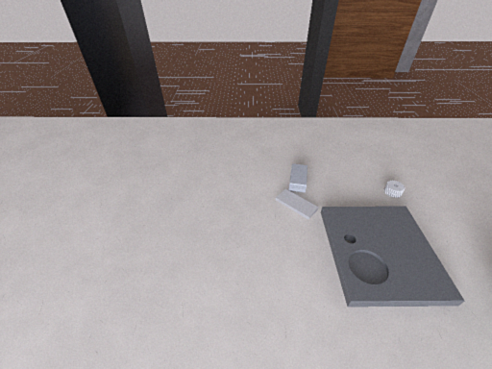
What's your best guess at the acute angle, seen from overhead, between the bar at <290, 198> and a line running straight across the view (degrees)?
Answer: 42
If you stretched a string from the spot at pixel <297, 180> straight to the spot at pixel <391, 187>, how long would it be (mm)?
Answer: 148
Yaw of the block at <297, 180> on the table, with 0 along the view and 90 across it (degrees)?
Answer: 12
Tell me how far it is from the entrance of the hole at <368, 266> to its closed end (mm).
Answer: 5
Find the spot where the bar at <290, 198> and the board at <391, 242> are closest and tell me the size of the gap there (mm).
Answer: 6
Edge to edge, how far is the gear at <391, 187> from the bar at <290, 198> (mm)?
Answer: 122
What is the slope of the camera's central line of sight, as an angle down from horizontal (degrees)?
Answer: 43
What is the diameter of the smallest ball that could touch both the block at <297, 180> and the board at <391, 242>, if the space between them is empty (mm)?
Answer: 45
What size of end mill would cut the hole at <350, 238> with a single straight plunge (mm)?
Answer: 15
